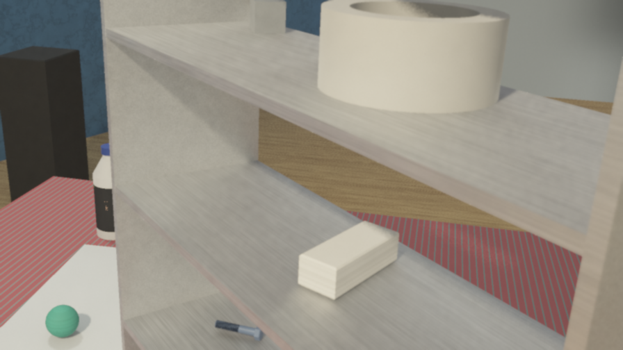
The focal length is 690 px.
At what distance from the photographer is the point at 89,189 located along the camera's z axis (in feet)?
4.611

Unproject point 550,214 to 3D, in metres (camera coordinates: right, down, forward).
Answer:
(0.085, 0.014, 0.243)

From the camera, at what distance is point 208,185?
0.647 m

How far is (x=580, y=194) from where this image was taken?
0.863 feet

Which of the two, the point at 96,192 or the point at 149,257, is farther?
the point at 96,192

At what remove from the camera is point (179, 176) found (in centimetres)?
66.7

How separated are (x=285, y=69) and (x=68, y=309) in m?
0.597

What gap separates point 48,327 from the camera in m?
0.897

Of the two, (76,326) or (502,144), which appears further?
(76,326)

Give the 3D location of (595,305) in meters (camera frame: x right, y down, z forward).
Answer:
(0.095, 0.044, 0.230)

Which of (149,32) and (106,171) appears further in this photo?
(106,171)

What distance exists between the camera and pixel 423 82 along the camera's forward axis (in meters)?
0.361

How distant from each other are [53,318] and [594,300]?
31.74 inches

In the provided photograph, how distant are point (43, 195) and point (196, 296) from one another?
0.765 meters

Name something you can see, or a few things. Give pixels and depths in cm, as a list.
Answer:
- bolt (240,329): 66.6 cm
- ball (62,321): 89.4 cm
- block (348,259): 46.6 cm

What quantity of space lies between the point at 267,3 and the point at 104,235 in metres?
0.734

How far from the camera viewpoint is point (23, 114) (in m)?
2.201

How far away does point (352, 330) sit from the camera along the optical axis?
0.428 m
